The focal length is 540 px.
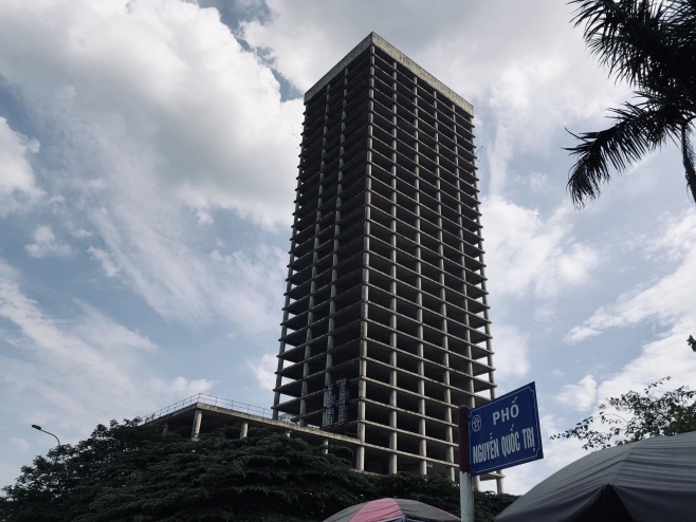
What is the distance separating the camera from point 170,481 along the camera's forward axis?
20607 mm

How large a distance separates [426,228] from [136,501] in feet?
202

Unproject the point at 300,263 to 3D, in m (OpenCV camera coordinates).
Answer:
(-6.57, 0.36, 76.22)

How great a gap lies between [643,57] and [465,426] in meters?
7.64

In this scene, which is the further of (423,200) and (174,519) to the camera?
(423,200)

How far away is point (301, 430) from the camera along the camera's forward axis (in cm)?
5286

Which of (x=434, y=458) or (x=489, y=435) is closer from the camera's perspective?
(x=489, y=435)

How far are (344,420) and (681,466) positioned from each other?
2156 inches

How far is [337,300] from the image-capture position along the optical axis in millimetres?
67525

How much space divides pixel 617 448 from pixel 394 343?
188 feet

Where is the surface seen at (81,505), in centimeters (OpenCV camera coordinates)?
(-1444, 1329, 2969)

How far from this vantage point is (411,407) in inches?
2580

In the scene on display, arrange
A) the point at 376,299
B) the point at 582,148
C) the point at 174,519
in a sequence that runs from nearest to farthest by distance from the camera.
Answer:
the point at 582,148
the point at 174,519
the point at 376,299

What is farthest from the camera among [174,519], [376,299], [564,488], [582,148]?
[376,299]

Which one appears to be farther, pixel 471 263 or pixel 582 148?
pixel 471 263

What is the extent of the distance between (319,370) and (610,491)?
213 feet

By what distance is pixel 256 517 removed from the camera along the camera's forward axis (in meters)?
18.2

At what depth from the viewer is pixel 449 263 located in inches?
2973

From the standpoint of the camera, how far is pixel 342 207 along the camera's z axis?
242 feet

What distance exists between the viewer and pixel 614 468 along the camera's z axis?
4.40 metres

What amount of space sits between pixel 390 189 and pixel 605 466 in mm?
69711

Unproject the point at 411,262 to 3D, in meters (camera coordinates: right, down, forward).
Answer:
(8.42, 0.20, 71.59)

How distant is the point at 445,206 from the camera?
79038 millimetres
